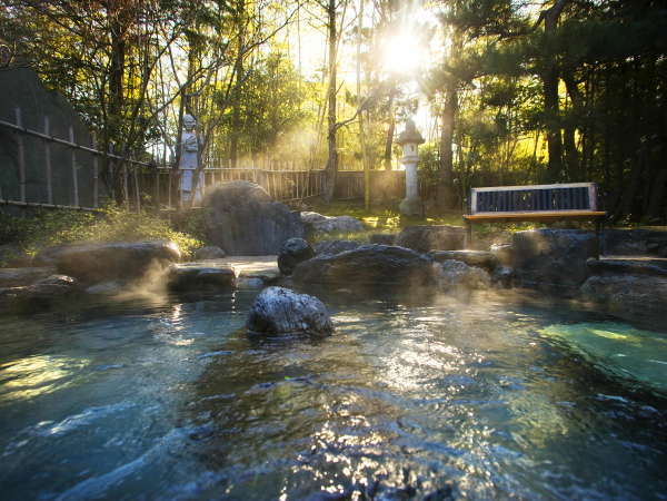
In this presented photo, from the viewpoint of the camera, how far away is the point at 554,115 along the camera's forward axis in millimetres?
10148

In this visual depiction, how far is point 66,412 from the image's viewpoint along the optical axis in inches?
87.9

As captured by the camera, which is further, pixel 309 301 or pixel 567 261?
pixel 567 261

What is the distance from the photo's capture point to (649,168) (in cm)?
1088

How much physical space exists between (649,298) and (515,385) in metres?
3.58

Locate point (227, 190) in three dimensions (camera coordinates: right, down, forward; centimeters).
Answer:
(-266, -149, 1065)

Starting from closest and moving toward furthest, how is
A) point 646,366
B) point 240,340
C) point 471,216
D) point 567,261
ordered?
point 646,366, point 240,340, point 567,261, point 471,216

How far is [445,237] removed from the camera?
8617mm

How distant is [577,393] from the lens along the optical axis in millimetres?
2434

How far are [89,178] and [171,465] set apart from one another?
910 cm

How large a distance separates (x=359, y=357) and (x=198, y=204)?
9.66 meters

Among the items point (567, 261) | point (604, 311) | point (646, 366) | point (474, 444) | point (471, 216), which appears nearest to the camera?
point (474, 444)

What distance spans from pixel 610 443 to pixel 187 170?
11074mm

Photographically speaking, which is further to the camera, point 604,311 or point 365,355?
point 604,311

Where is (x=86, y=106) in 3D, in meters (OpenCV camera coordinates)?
(-5.55, -3.23, 9.52)

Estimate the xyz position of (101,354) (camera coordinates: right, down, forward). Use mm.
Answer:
(-1745, 783, 3197)

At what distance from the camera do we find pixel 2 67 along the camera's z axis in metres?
7.72

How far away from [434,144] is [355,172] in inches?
270

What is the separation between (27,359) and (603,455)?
142 inches

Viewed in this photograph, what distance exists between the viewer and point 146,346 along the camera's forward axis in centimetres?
340

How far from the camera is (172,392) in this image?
2.47 metres

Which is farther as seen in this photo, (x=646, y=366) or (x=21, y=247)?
(x=21, y=247)

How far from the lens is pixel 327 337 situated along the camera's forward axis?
3.60 metres
